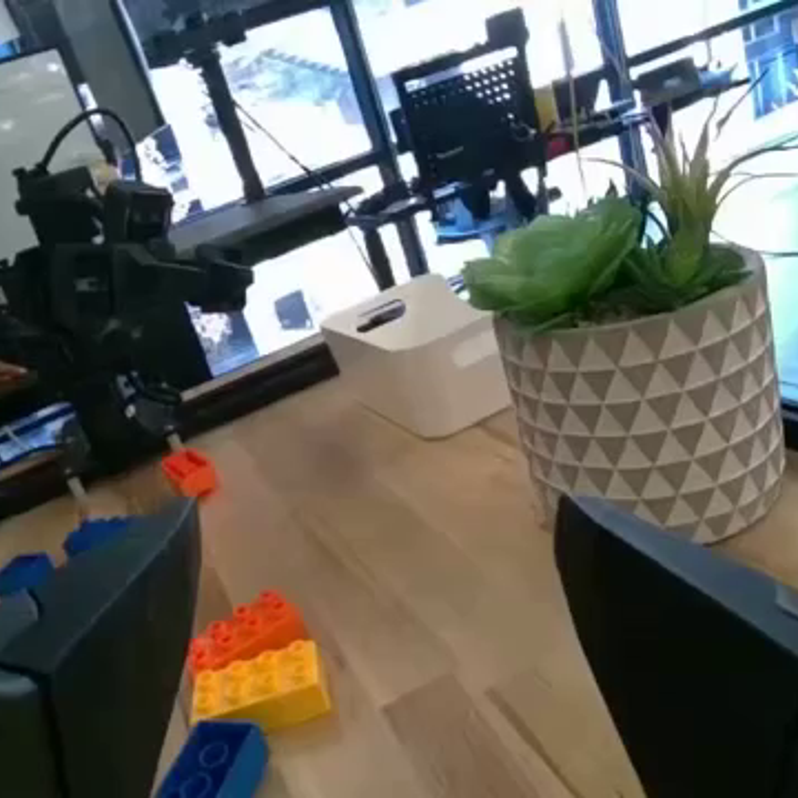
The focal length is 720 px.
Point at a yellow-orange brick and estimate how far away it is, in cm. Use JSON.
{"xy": [267, 690], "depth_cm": 33.7}
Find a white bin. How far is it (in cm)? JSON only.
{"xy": [428, 400], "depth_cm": 55.2}
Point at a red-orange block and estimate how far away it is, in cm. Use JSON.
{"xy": [262, 630], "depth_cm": 38.2}
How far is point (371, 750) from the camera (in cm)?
30.9
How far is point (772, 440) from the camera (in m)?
0.350
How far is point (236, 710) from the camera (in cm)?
33.4
